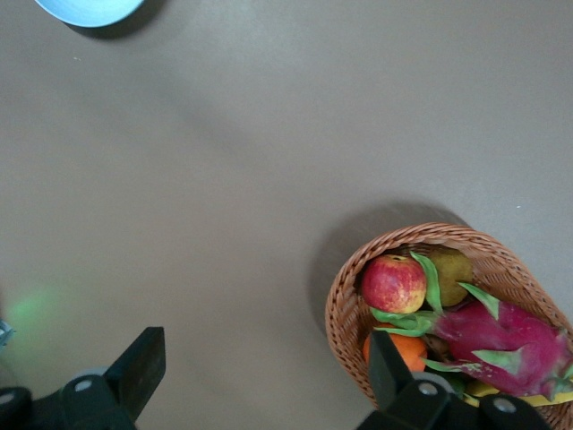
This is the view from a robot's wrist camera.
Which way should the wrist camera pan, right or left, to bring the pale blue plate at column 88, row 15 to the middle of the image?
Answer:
left
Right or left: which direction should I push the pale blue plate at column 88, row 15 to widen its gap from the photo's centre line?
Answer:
left
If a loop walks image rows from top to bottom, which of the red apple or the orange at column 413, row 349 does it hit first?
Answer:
the red apple
